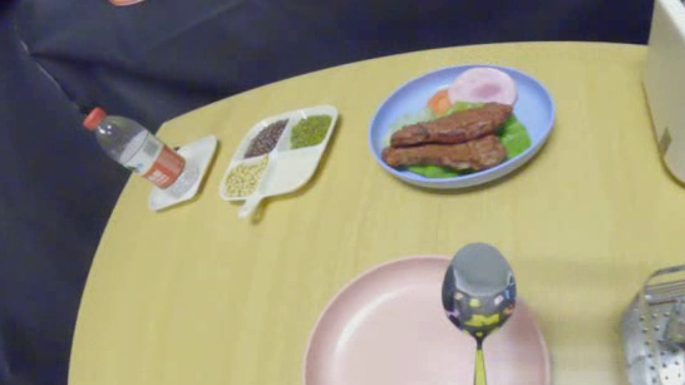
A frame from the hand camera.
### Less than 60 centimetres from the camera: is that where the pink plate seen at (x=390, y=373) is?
yes

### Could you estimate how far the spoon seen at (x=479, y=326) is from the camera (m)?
0.16

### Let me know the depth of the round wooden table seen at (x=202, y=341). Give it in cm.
43

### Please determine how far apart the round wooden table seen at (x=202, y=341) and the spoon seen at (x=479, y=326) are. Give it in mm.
372

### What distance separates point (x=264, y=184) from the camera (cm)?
50

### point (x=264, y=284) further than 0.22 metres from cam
yes

